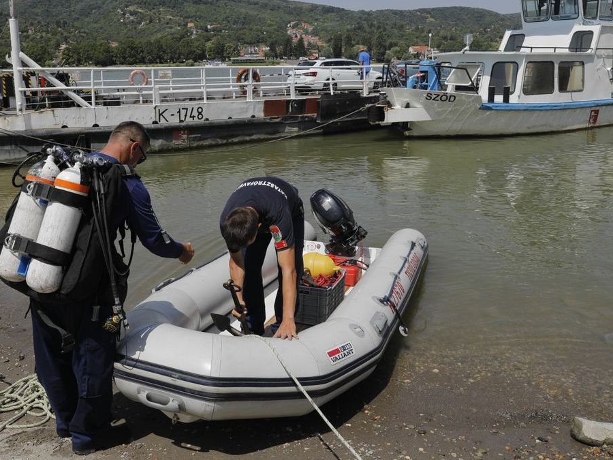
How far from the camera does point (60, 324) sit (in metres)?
3.23

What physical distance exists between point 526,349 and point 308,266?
1839 millimetres

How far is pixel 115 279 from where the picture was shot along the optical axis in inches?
129

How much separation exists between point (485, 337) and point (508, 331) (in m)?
0.27

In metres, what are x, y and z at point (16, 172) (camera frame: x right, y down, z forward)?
(-1.58, -0.31, 3.44)

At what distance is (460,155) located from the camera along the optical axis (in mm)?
14855

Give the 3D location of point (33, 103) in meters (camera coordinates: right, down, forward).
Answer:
(-5.87, -2.71, 13.57)

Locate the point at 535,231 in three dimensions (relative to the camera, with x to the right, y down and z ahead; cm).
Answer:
(304, 2, 858)

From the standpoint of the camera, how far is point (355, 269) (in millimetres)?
5946

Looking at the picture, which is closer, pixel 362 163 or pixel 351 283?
pixel 351 283

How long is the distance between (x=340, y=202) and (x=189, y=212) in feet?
13.1

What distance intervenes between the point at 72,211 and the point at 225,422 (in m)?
1.65

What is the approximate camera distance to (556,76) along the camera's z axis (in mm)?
17539

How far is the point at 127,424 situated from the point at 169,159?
11245mm

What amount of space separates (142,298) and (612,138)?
1512 cm

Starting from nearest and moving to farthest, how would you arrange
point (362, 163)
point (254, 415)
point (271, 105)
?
point (254, 415)
point (362, 163)
point (271, 105)

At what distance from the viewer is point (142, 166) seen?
45.0 ft

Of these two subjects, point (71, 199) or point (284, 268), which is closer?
point (71, 199)

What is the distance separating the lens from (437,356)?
196 inches

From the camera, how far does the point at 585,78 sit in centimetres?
1816

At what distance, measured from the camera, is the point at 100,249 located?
3.18 m

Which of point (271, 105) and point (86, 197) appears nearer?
point (86, 197)

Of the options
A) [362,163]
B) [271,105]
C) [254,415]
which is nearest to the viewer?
[254,415]
